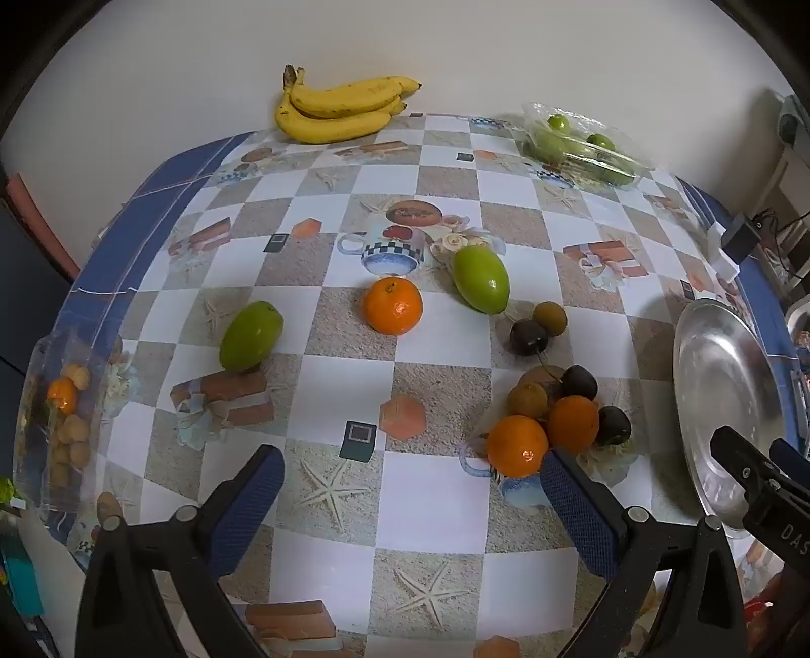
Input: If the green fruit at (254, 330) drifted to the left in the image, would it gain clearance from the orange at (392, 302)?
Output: yes
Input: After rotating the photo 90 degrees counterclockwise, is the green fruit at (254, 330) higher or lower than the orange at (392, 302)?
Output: lower
